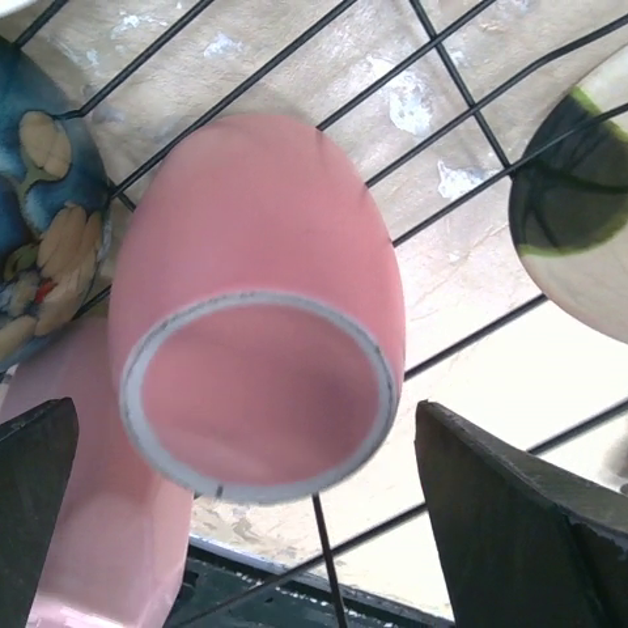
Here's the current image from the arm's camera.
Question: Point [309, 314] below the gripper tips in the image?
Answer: No.

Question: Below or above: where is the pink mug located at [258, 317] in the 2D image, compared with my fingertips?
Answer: The pink mug located at [258, 317] appears above the fingertips in the 2D image.

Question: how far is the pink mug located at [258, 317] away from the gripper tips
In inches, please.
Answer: Close to 1.8 in.

